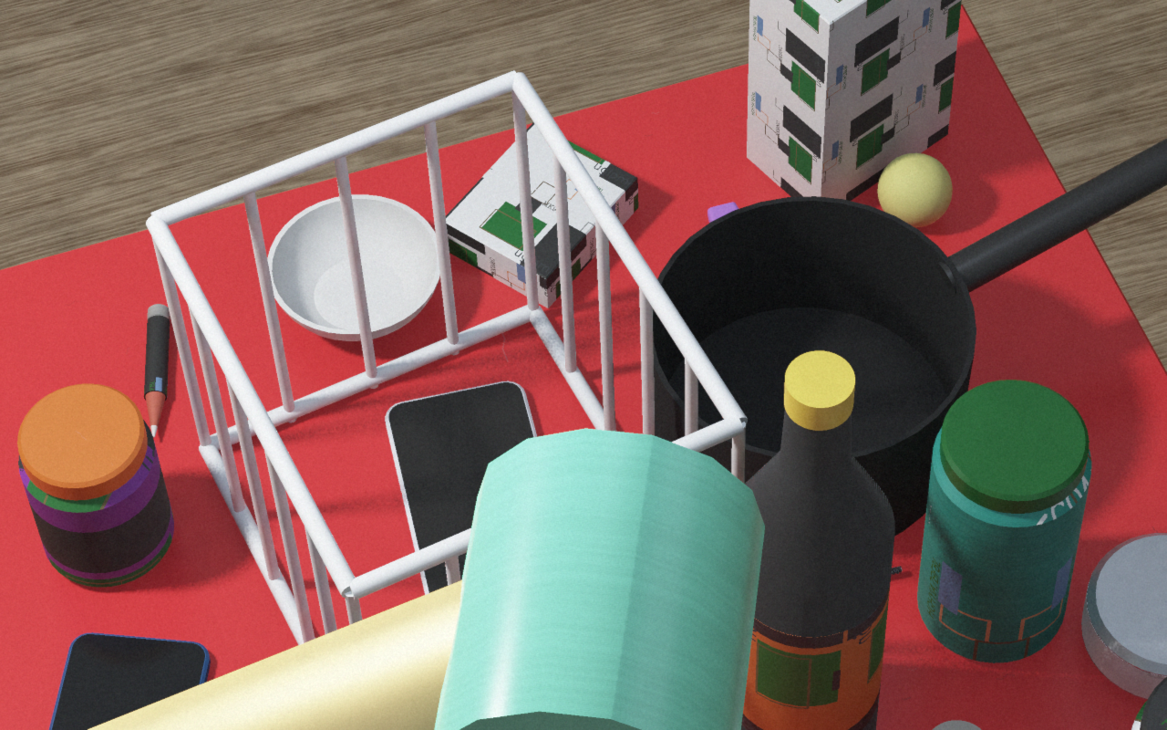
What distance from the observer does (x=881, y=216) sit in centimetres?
162.4

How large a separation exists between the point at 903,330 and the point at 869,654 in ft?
0.935

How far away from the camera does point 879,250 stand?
5.401ft

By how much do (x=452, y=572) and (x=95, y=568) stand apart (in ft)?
0.908

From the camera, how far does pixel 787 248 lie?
1662mm

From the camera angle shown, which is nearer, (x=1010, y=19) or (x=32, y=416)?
(x=32, y=416)

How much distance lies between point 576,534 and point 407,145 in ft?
6.669

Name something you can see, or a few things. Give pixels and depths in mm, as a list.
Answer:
- ball (915, 189): 1706 mm
- marker (157, 362): 1684 mm

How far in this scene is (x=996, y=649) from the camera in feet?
5.096

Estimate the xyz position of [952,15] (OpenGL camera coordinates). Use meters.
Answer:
(0.203, 0.192, -1.688)

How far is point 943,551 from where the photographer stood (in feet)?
4.953

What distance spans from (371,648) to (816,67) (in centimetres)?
77.7

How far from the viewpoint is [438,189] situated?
5.180 feet

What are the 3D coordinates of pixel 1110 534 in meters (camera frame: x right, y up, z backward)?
(0.278, -0.089, -1.615)

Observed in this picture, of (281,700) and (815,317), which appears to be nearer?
(281,700)

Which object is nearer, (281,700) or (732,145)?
(281,700)

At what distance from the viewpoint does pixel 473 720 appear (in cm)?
86.4

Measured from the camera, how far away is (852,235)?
64.83 inches
